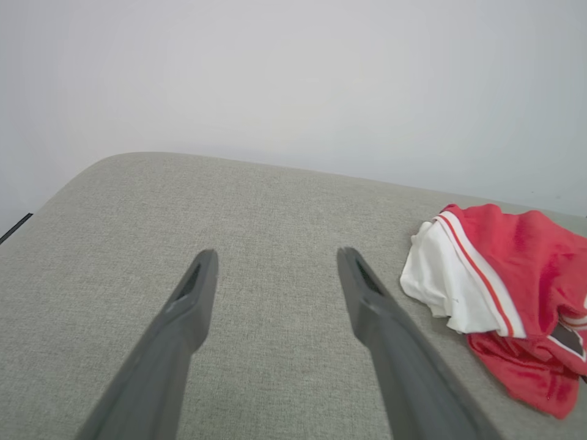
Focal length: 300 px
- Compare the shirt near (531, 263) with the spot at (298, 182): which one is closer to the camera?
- The shirt near (531, 263).
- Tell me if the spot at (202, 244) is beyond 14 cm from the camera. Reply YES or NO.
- YES.
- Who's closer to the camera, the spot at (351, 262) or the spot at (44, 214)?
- The spot at (351, 262).
